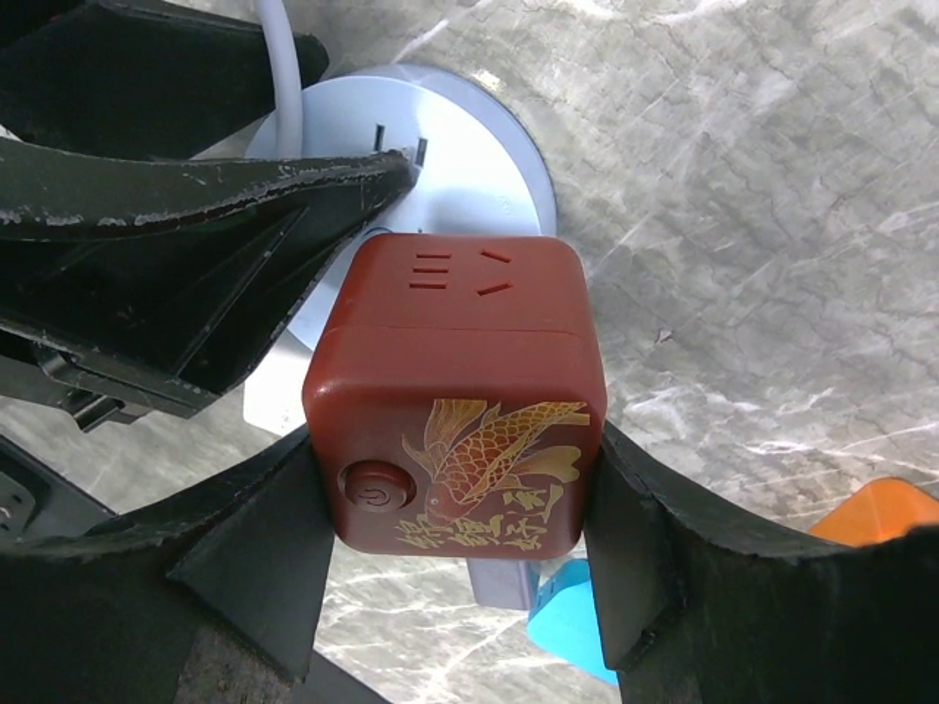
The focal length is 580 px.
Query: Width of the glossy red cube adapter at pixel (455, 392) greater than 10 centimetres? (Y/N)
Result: N.
